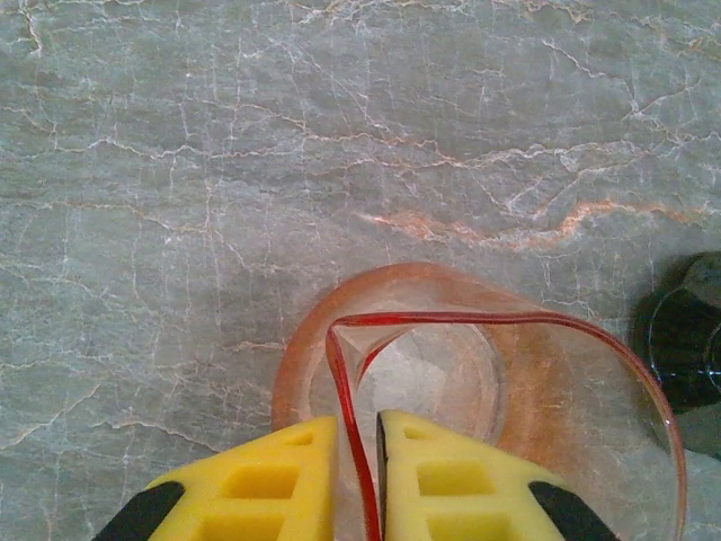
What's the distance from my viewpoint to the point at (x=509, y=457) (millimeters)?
Its depth is about 71 mm.
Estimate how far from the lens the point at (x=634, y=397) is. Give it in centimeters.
Somewhere near 20.1 cm.
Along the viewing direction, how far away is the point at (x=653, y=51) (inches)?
8.5 in or so.
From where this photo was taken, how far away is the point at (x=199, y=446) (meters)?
That's 0.158 m.
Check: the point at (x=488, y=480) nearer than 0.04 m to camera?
no
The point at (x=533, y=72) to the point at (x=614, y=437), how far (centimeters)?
Roughly 16.8 cm.
